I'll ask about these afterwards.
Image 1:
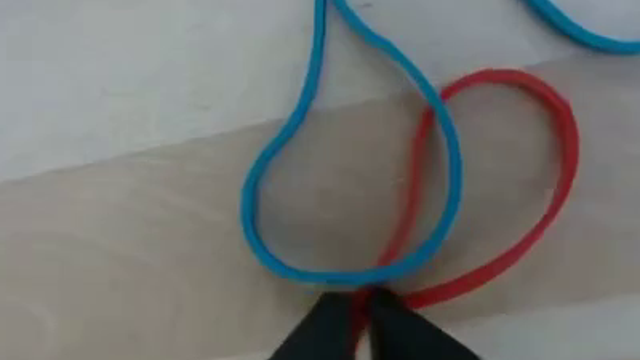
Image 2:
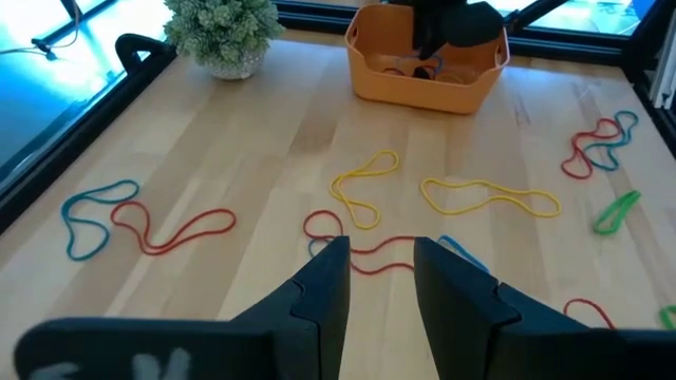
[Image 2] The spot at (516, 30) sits 537 mm from the camera.
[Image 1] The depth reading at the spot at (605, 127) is 87 mm.
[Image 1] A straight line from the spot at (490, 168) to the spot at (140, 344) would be 74 mm long.
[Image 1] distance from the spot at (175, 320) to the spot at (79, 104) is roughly 44 mm
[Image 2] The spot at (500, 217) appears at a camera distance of 357 mm.
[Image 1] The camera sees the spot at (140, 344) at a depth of 99 mm.
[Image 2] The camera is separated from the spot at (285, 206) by 361 mm.
